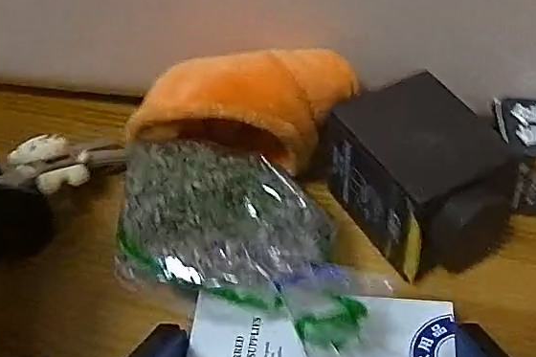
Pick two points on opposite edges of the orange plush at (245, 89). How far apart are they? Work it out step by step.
Physical size ≈ 2.6 cm
Opposite edges: (233, 152), (254, 51)
Size in the image = √((254 - 233)² + (152 - 51)²) = 103 px
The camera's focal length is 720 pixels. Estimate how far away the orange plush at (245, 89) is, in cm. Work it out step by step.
Depth = focal length · physical size / size in the image = 720 · 2.6 / 103 = 18.2 cm
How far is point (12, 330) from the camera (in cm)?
17.4
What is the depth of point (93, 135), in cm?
22.5
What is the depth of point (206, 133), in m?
0.180
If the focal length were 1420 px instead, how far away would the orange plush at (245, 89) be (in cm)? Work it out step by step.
Depth = focal length · physical size / size in the image = 1420 · 2.6 / 103 = 35.8 cm
